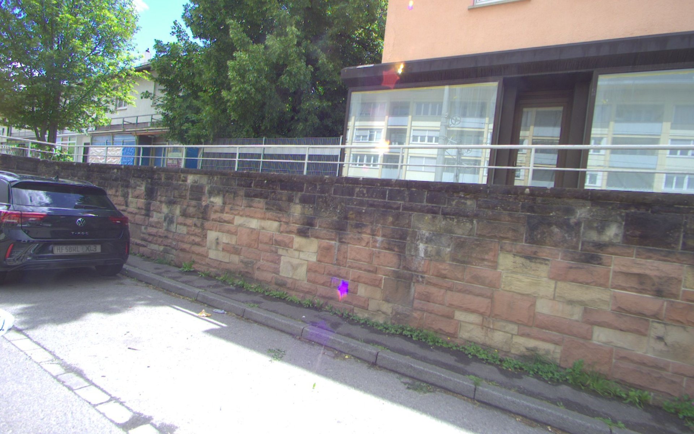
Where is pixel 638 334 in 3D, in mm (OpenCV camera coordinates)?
(2674, 959, 3293)

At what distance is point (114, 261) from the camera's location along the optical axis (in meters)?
5.68

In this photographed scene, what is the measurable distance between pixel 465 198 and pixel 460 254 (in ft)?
2.04

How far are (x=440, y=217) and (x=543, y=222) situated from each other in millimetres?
1080

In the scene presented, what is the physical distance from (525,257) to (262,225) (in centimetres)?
380

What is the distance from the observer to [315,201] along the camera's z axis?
518cm

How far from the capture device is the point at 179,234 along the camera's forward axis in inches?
271

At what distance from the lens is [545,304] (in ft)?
12.2

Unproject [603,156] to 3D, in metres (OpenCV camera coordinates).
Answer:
(4.47, -1.18, 6.24)

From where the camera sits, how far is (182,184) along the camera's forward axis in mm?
6869

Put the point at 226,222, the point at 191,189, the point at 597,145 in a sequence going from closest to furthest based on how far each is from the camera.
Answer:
the point at 597,145 < the point at 226,222 < the point at 191,189

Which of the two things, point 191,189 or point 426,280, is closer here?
point 426,280

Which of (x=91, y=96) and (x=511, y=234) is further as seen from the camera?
(x=91, y=96)

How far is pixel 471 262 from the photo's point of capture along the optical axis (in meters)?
4.06

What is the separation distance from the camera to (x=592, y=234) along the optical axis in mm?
3474

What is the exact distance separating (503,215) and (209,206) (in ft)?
16.1

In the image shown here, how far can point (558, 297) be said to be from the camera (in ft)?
11.9

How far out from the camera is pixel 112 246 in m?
5.61

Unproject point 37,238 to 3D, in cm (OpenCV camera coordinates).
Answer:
(-423, 15, 484)

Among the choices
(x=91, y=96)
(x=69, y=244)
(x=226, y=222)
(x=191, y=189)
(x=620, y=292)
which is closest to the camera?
(x=620, y=292)

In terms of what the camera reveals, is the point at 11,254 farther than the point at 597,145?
Yes

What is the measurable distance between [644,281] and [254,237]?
497 cm

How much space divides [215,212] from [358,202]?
9.52 feet
